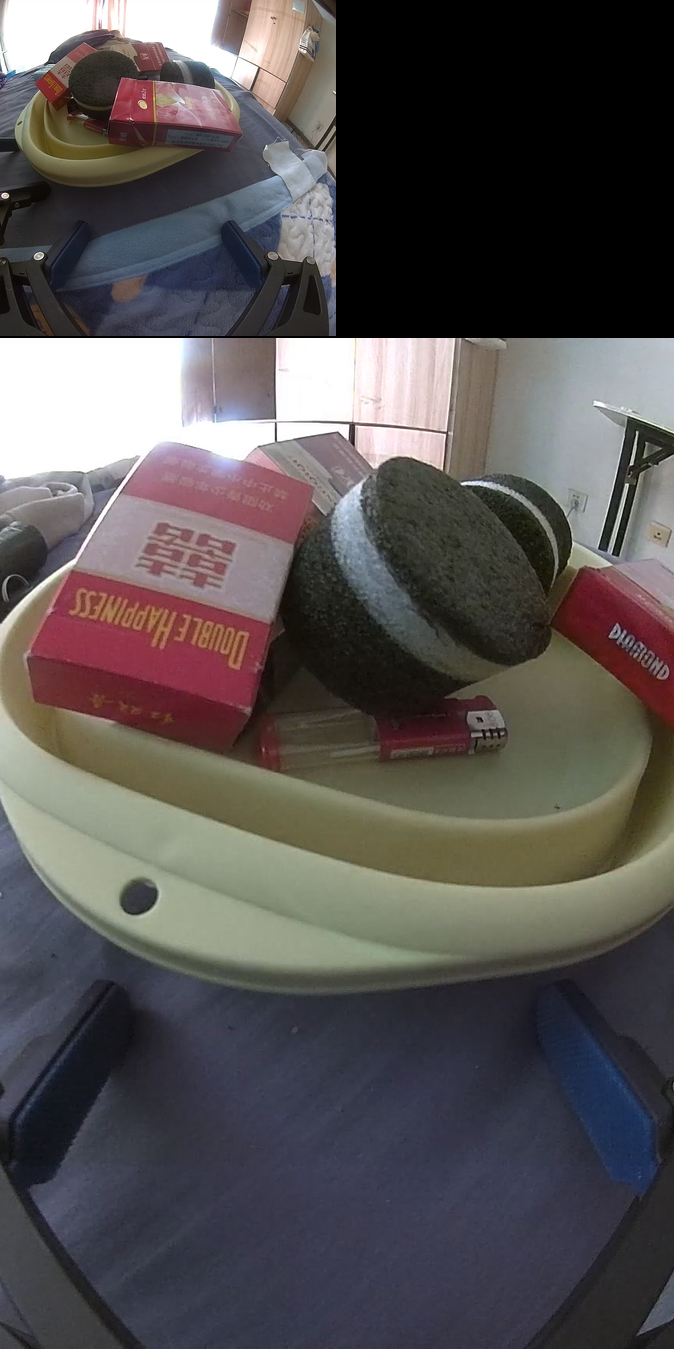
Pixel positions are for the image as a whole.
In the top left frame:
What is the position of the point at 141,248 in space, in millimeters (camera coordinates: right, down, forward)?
(-17, 52, 95)

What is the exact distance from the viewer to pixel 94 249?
9.0 centimetres

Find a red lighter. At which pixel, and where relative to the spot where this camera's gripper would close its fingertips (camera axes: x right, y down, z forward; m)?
(88, 123), offset (-0.073, -0.098, 0.026)

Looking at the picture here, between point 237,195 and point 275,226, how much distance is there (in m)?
0.048

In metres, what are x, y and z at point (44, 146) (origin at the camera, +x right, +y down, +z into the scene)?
(-0.116, -0.024, 0.121)

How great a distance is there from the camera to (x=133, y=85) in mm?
114

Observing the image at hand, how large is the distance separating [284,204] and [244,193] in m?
0.050

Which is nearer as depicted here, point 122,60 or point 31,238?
point 31,238

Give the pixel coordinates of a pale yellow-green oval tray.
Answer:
[56,165]

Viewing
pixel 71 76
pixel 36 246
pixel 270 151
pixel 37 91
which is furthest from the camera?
pixel 37 91

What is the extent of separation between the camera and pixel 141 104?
0.335 feet

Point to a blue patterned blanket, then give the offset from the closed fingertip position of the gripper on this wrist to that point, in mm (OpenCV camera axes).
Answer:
[231, 271], offset (56, 22, -34)

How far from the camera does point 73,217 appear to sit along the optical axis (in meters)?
0.104

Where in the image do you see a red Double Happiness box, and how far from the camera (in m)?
[56,82], 0.138 m

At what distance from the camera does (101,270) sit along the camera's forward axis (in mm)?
81

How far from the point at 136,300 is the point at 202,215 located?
0.078m

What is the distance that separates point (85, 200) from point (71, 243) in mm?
46

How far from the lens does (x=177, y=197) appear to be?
12.6 centimetres

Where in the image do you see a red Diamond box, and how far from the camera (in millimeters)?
[175, 116], 100 millimeters

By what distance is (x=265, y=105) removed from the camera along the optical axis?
1.272m

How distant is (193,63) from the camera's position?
15.8cm

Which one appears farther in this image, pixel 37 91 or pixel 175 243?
pixel 37 91
